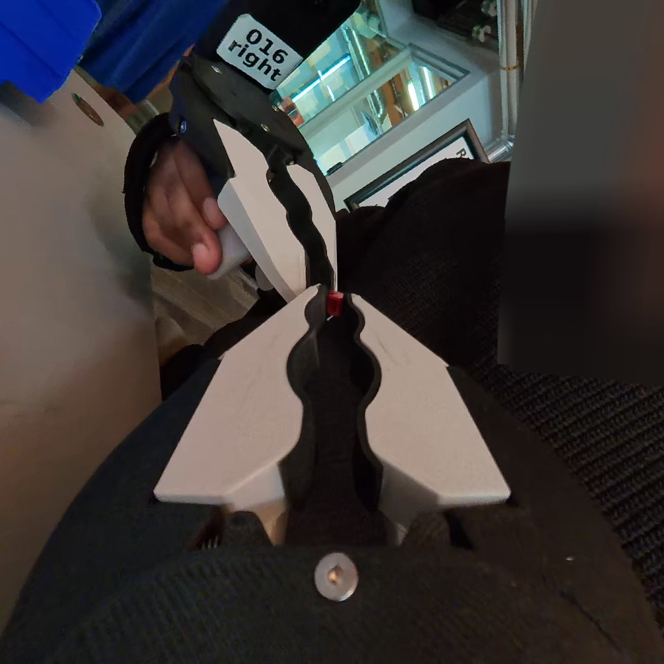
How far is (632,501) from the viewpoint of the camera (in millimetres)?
153

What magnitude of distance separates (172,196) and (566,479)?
221 mm

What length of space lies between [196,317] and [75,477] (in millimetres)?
219

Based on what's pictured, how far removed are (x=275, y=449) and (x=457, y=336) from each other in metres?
0.18

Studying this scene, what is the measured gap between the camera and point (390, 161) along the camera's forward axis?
304.1cm

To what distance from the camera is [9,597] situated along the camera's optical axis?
11.7 cm

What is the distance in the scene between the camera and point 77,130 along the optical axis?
13.32 inches

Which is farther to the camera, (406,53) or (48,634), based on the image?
(406,53)

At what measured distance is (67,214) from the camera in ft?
0.83

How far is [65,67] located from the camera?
238 mm

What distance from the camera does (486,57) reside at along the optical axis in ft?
9.37

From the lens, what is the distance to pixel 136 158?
0.728 feet

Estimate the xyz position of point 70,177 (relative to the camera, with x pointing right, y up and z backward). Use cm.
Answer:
(-19.9, 11.8, -28.2)

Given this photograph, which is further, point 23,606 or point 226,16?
point 226,16

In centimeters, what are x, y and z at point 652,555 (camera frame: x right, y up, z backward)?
(13.0, -9.0, -14.4)

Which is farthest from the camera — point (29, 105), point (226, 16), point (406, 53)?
point (406, 53)

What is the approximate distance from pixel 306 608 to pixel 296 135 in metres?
0.24

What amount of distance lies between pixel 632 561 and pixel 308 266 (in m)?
0.18

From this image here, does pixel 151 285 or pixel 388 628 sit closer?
pixel 388 628

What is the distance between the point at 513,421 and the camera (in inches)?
3.08

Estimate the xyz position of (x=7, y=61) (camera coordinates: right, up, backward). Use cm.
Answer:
(-19.9, 16.7, -22.8)

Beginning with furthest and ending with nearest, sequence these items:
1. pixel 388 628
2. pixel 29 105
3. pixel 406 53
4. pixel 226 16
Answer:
1. pixel 406 53
2. pixel 29 105
3. pixel 226 16
4. pixel 388 628

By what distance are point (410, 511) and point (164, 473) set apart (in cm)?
4.7
